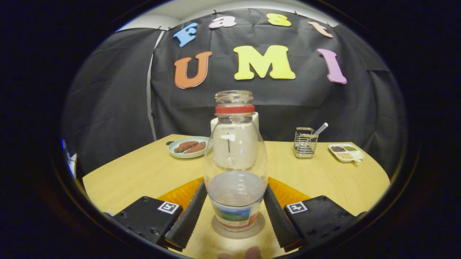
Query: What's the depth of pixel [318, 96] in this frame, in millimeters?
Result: 468
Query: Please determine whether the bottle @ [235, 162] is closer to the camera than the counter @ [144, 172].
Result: yep
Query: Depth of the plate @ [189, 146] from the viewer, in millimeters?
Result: 496
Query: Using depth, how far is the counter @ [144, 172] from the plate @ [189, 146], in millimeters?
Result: 242
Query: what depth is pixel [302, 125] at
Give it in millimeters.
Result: 535
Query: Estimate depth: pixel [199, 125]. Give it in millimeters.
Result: 728
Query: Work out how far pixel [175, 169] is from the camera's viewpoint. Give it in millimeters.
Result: 340
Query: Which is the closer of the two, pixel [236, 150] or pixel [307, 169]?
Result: pixel [236, 150]
